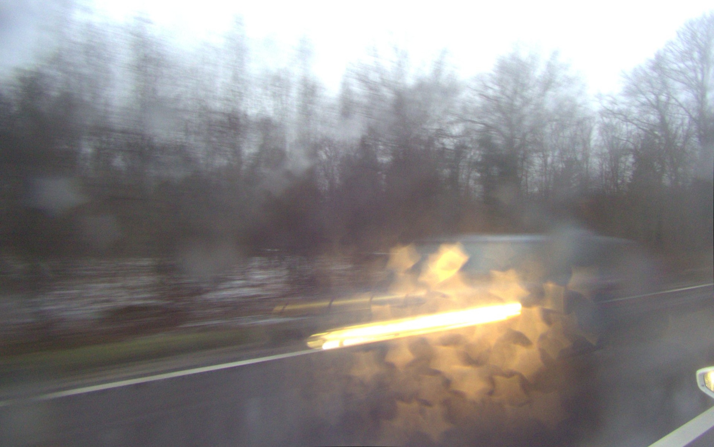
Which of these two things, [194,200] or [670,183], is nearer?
[194,200]

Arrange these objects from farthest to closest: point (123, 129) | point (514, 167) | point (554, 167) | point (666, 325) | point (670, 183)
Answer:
1. point (670, 183)
2. point (514, 167)
3. point (554, 167)
4. point (123, 129)
5. point (666, 325)

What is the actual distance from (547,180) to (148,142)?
56.1 ft

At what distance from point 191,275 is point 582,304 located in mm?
8766

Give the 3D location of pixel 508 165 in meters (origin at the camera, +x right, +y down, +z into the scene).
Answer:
(7.95, -3.12, 19.60)

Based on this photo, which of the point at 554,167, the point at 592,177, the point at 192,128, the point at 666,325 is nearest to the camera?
the point at 666,325

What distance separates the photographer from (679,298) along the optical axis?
4.96m

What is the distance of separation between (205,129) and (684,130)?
32.8 meters

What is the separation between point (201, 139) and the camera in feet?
31.5

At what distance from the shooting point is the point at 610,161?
25915 mm

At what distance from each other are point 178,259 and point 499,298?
776 cm

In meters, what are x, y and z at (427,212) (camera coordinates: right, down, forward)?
(2.81, -0.55, 15.24)

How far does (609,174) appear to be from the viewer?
2598 centimetres

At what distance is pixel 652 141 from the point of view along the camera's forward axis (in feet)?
86.1

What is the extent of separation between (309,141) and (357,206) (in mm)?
2799

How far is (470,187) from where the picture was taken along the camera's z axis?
67.8 feet

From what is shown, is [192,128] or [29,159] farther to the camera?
[192,128]

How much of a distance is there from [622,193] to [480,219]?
355 inches

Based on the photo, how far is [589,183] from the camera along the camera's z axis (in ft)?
84.8

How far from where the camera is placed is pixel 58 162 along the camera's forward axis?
8472mm

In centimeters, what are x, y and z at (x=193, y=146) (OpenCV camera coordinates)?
(-434, -200, 955)

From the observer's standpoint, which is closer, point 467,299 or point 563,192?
point 467,299

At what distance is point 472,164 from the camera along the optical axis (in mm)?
20168
